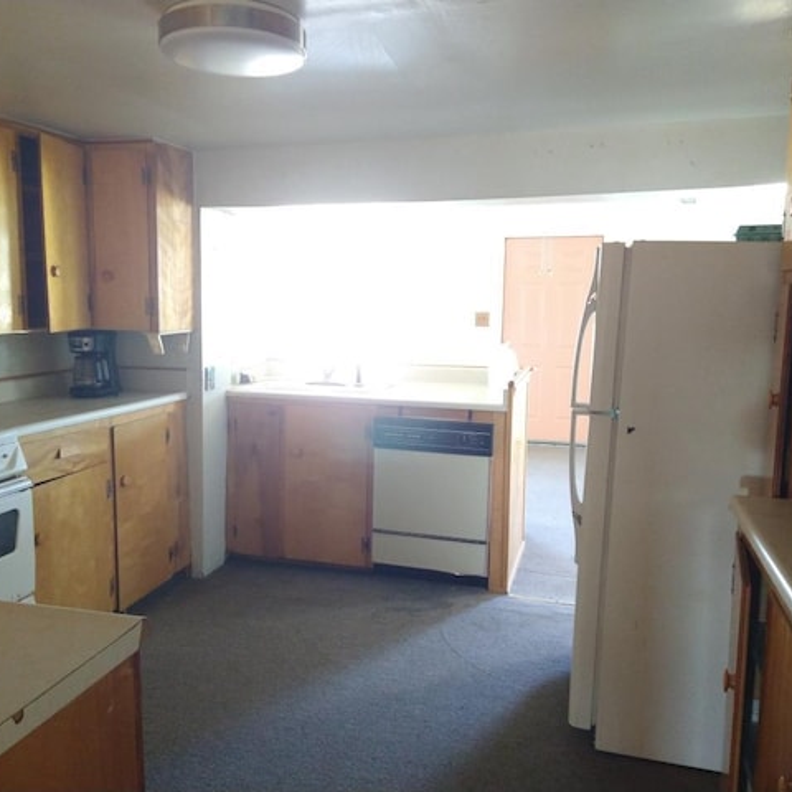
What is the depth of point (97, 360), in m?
3.494
